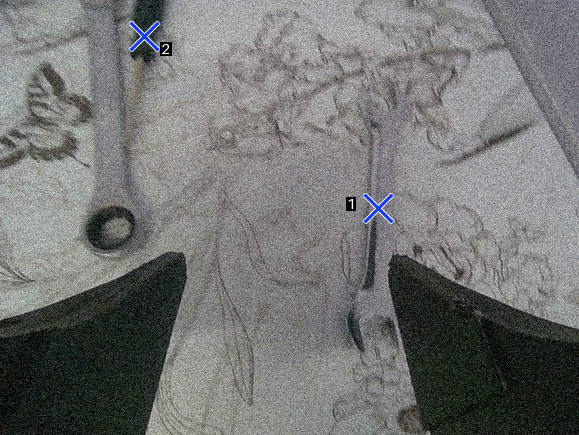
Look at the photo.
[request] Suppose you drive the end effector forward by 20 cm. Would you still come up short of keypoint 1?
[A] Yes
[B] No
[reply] B
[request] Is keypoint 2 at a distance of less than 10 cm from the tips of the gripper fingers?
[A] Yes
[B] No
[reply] B
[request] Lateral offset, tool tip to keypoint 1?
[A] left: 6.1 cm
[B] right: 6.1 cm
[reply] B
